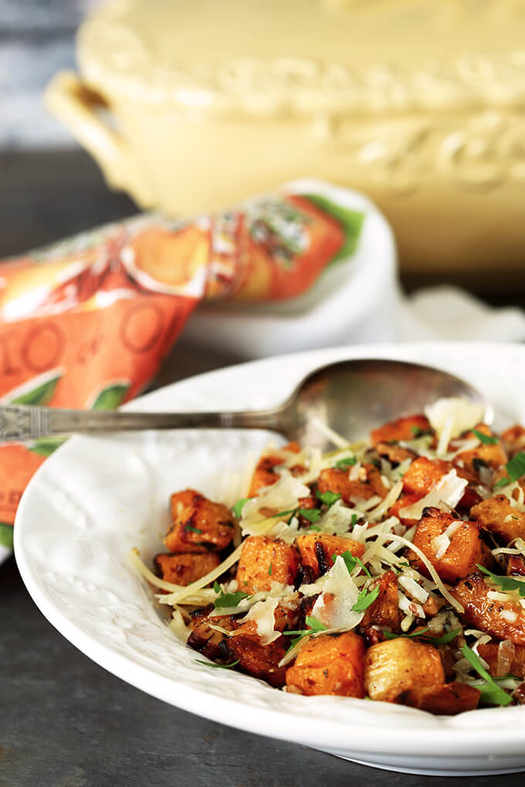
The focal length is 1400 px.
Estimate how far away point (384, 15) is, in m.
0.574
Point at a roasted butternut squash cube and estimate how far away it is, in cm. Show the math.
Pixel: (330, 666)
Endpoints: (286, 678), (364, 656)
Size in the image = √((364 − 286)² + (678 − 656)²) = 81 px
Physical size ≈ 1.9 cm
Distance from the camera = focal length × physical size ÷ size in the image = 1400 × 1.9 ÷ 81 = 32.8 cm
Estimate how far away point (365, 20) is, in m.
0.573
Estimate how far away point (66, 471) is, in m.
0.411
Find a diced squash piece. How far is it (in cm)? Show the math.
Pixel: (455, 549)
Endpoints: (417, 526), (483, 563)
Size in the image = √((483 − 417)² + (563 − 526)²) = 76 px
Physical size ≈ 2.0 cm
Distance from the camera = focal length × physical size ÷ size in the image = 1400 × 2.0 ÷ 76 = 36.8 cm
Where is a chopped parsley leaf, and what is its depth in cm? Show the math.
Pixel: (490, 683)
Endpoints: (463, 644), (502, 704)
Size in the image = √((502 − 463)² + (704 − 644)²) = 72 px
Physical size ≈ 1.7 cm
Distance from the camera = focal length × physical size ÷ size in the image = 1400 × 1.7 ÷ 72 = 33.1 cm
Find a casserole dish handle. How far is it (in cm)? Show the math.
Pixel: (93, 130)
Endpoints: (54, 75), (147, 206)
Size in the image = √((147 − 54)² + (206 − 75)²) = 161 px
Physical size ≈ 7.4 cm
Distance from the camera = focal length × physical size ÷ size in the image = 1400 × 7.4 ÷ 161 = 64.3 cm
